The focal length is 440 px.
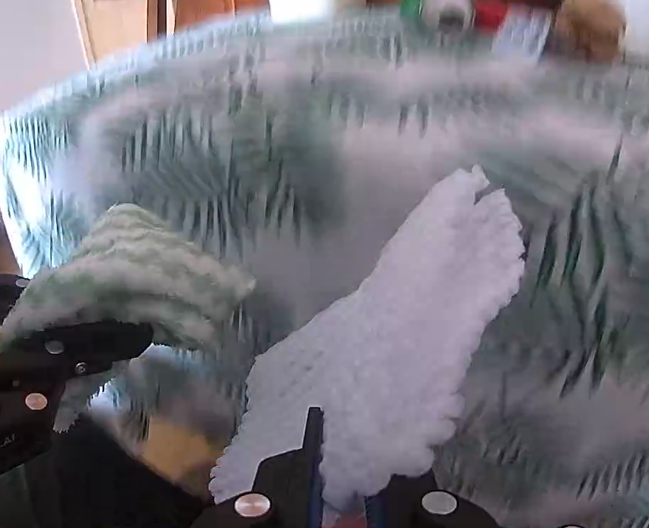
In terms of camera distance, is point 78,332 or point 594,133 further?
point 594,133

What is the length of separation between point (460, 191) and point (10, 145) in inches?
16.39

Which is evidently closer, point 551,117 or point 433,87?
point 551,117

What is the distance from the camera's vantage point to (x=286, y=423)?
0.401ft

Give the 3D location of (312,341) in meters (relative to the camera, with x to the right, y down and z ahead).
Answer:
(-0.004, 0.025, 0.140)

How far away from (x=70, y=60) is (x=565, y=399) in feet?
7.340

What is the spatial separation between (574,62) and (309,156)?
282mm

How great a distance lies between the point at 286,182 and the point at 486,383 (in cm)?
15.4

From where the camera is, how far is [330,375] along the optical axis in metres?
0.128

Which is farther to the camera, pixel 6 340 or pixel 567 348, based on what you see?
pixel 567 348

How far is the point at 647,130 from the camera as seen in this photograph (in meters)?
0.201

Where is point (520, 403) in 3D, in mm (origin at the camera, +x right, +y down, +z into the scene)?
(114, 78, 225)

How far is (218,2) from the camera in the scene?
914 millimetres

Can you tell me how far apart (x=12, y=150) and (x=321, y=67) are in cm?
30.5

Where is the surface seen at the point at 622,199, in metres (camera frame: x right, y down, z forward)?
(0.119, -0.030, 0.145)

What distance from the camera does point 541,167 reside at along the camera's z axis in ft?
0.529

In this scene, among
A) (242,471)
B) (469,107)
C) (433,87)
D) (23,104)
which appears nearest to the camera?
(242,471)

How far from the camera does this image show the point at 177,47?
1.492 ft

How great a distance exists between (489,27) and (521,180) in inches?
13.70

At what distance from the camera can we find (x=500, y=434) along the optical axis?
10.00 inches

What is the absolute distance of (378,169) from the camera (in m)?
0.186

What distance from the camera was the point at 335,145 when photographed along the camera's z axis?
19.2cm

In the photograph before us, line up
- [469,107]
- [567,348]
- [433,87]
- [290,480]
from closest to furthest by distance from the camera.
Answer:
1. [290,480]
2. [567,348]
3. [469,107]
4. [433,87]
